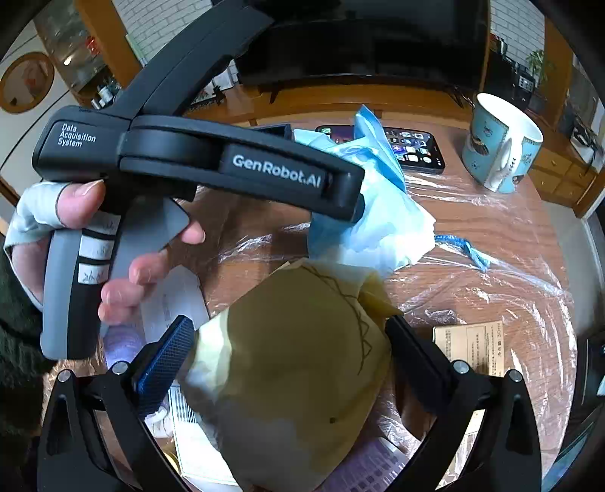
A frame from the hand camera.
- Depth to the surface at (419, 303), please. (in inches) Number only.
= 5.7
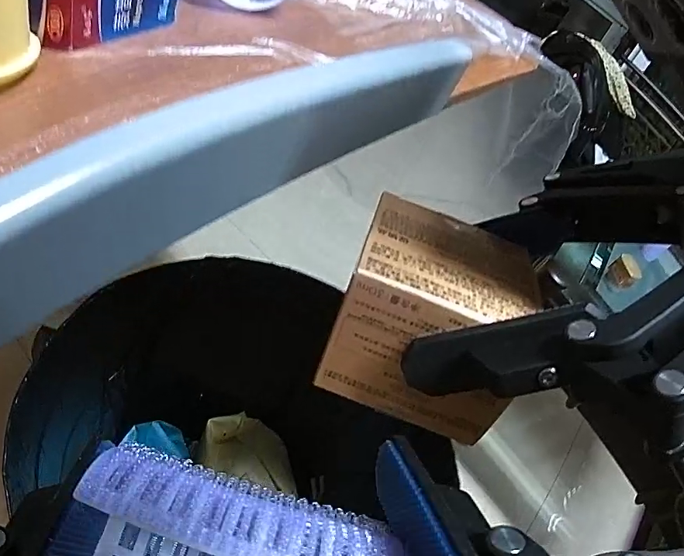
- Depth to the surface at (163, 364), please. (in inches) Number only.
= 11.7
